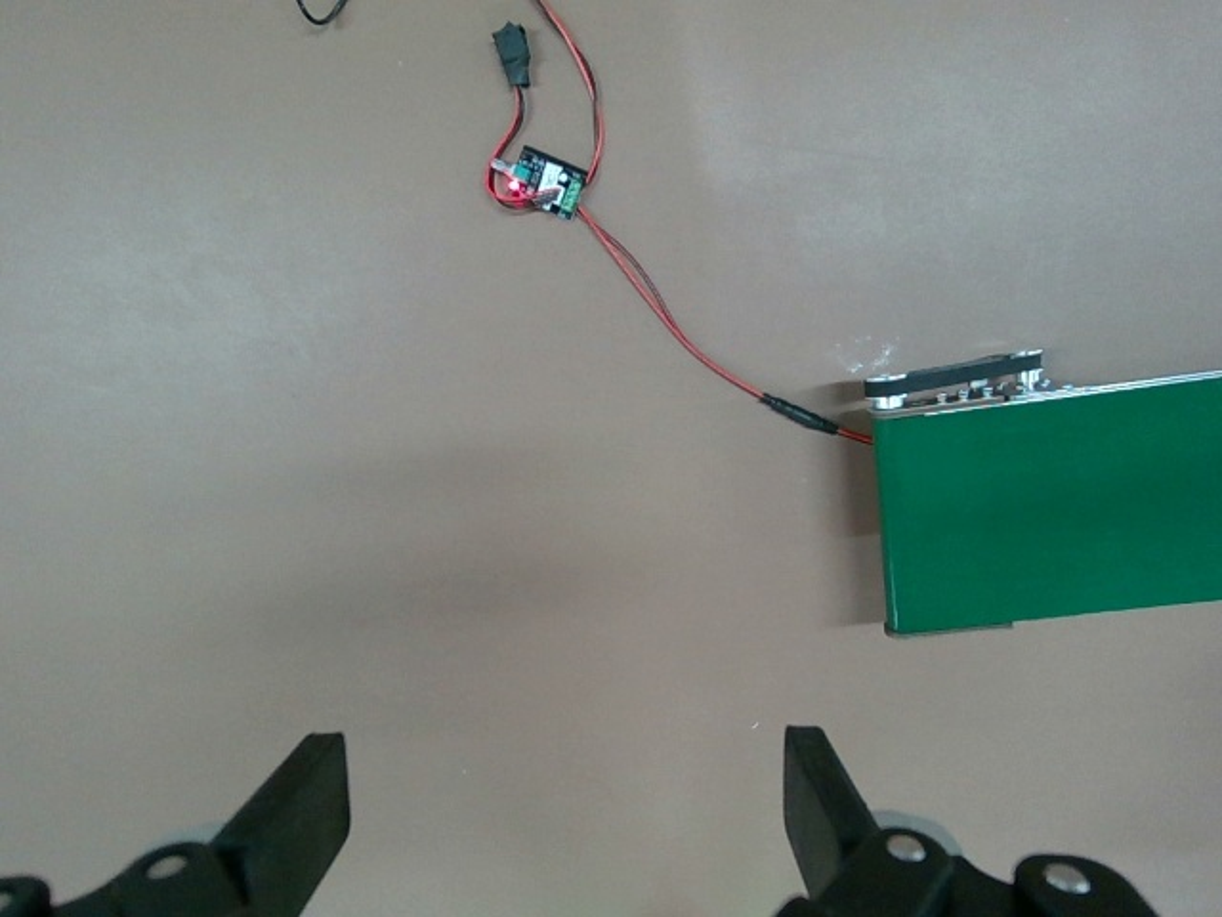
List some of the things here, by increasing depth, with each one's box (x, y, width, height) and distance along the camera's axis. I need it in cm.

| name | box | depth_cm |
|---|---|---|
| green rectangular panel | [874, 373, 348, 261] | 47.2 |
| small green circuit board | [512, 147, 74, 73] | 51.6 |

